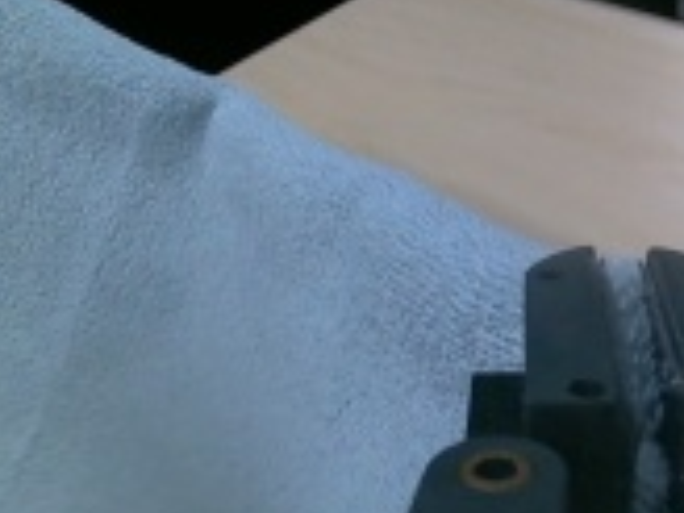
**What's the camera depth reading for the spot at (10, 285)?**
31.4 cm.

**What's the camera's distance to the spot at (623, 22)?**
51.8 cm.

**what is distance of the spot at (669, 106) to the camera**
44.2 cm.

**The spot at (14, 114) vs the spot at (681, 460): how much deeper into the scene is the first?**
24.0 cm.

**Let me know the depth of the spot at (665, 2).**
133.9 cm.

